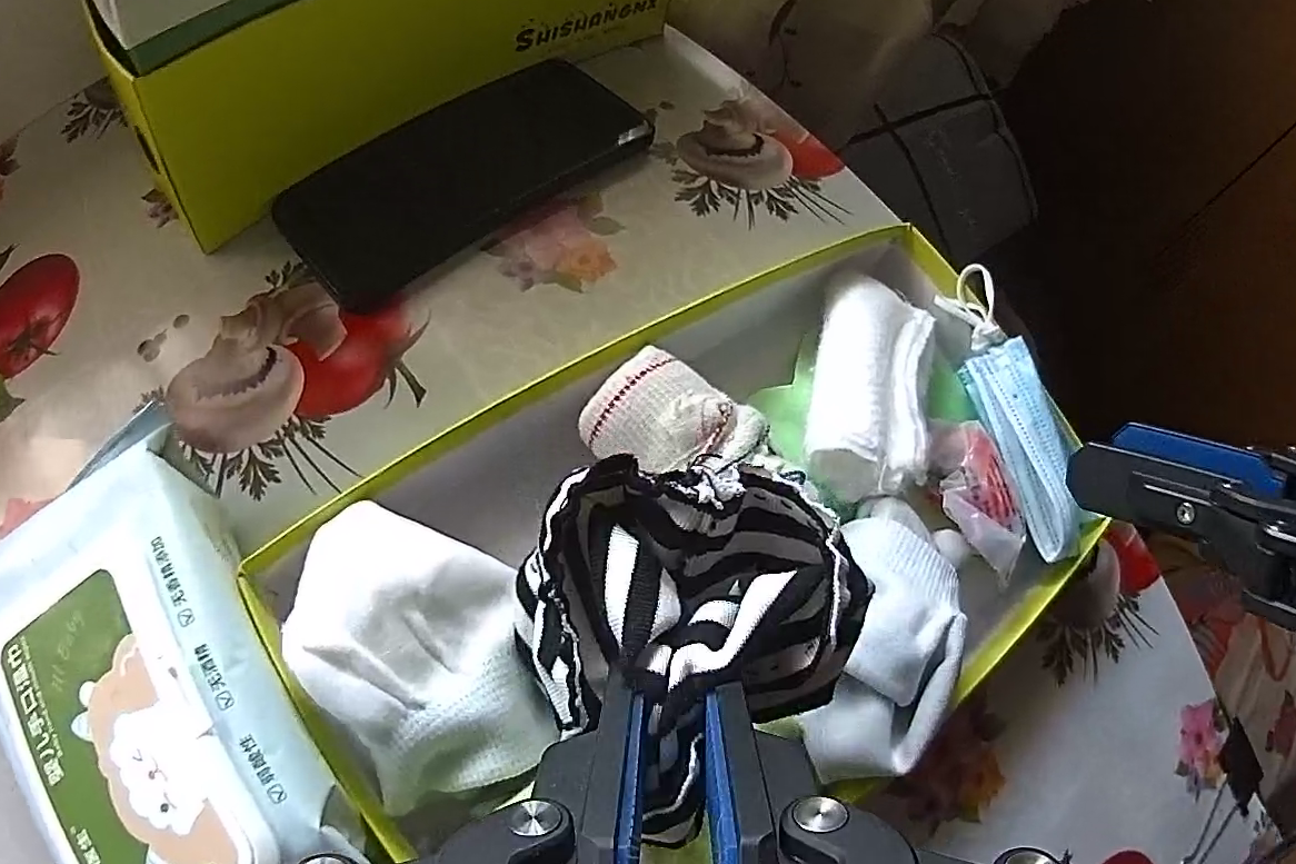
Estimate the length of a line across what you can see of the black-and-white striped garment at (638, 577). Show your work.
True size: about 5.8 cm
Edge pixels: (556, 494), (777, 718)
Size in pixels = sqrt((777 - 556)^2 + (718 - 494)^2) = 315 px
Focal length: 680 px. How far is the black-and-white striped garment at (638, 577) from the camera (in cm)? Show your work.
Distance = focal length * true size / size in pixels = 680 * 5.8 / 315 = 12.5 cm
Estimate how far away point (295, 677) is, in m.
0.150
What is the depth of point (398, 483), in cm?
18.6
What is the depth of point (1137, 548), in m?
0.272
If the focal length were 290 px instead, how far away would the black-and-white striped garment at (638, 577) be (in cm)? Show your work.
Distance = focal length * true size / size in pixels = 290 * 5.8 / 315 = 5.3 cm
